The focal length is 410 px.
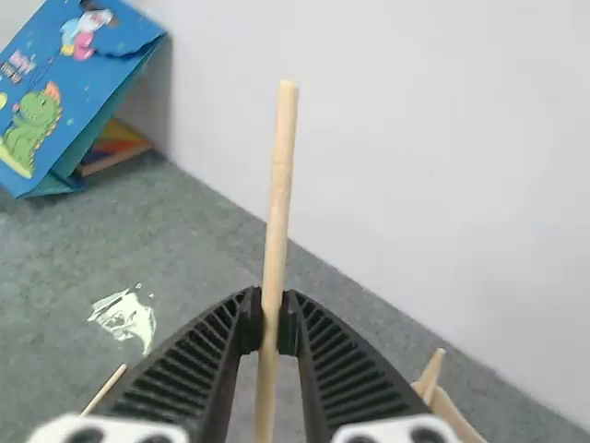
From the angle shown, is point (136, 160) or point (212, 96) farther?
point (136, 160)

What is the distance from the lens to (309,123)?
457 millimetres

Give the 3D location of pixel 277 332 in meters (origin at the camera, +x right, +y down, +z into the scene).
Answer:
(-0.008, 0.034, 0.126)

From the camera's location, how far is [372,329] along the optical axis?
1.566 ft

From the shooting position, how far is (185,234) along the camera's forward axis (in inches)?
20.51

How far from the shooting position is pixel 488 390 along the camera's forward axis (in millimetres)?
452

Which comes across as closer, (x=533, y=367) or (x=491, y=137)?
(x=491, y=137)

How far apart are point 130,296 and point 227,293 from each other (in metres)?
0.10

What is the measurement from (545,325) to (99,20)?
60.7 cm

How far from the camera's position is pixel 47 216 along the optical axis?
49.7cm

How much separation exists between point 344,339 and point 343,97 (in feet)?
1.15

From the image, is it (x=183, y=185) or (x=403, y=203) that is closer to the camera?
(x=403, y=203)

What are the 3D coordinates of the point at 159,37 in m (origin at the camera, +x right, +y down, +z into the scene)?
(-0.172, -0.218, 0.494)

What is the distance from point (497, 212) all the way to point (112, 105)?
432 mm

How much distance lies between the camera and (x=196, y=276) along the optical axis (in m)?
0.48

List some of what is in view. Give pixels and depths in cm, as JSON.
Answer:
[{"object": "white wall", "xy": [442, 139], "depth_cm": 38.6}]

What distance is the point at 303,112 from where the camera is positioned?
454 mm

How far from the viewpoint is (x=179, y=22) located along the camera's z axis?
486 millimetres
